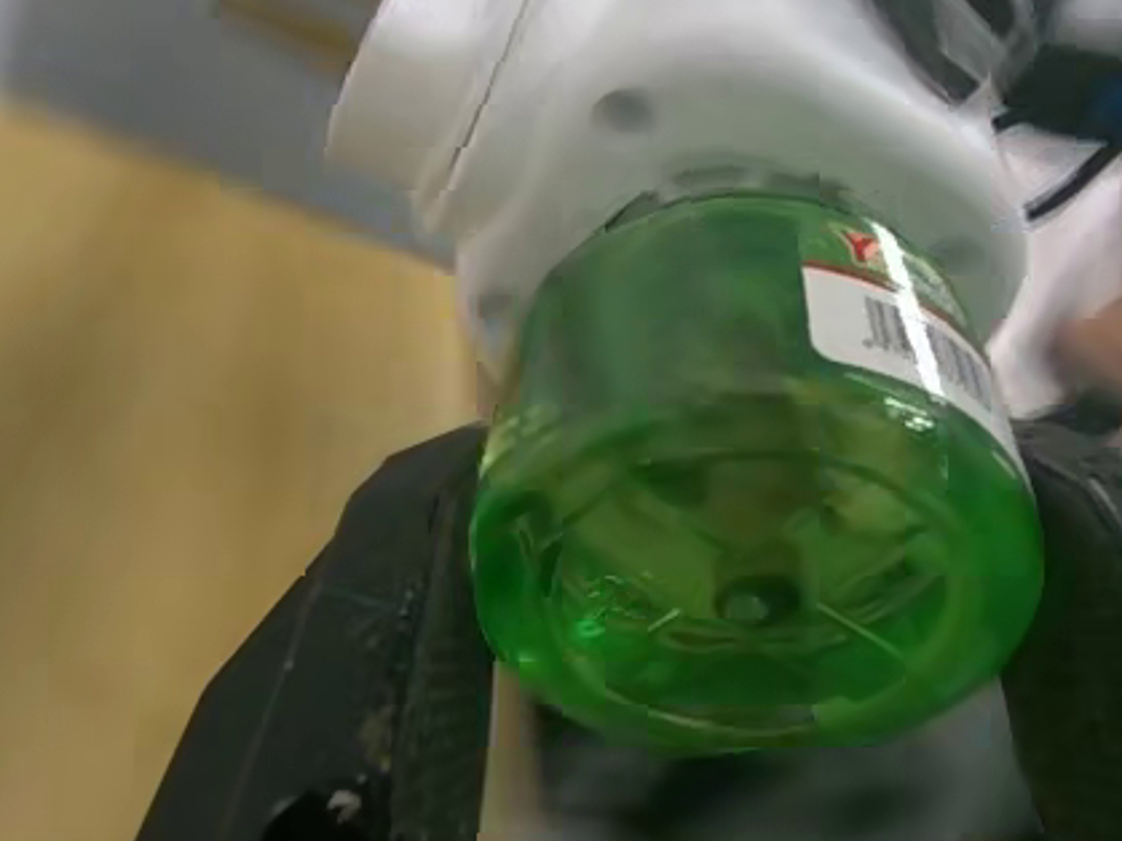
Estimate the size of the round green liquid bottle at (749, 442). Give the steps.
Actual size ≈ 4.6 cm
Edge pixels: (735, 197), (768, 745)
Apparent size = √((768 - 735)² + (745 - 197)²) = 549 px
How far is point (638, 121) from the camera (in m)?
0.101
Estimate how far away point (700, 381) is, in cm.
7.2
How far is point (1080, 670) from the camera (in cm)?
7.2
